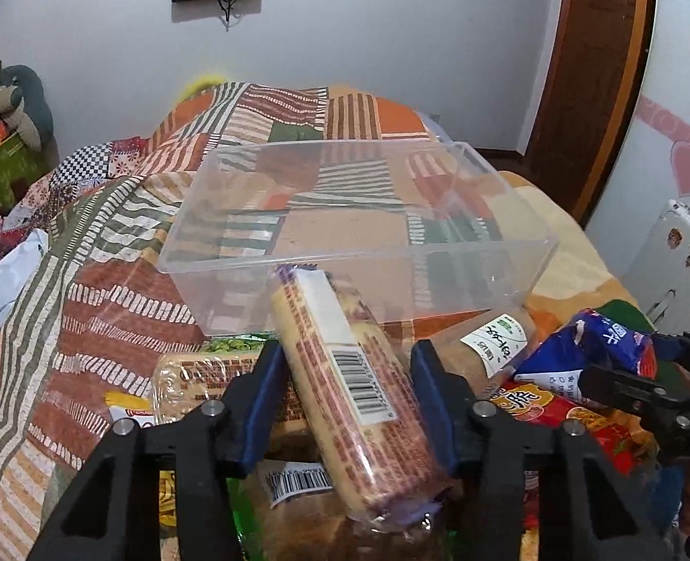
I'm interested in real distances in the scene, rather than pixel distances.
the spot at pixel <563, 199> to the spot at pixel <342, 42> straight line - 65.4 inches
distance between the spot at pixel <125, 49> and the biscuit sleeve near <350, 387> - 65.5 inches
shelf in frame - no
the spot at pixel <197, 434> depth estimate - 2.6 inches
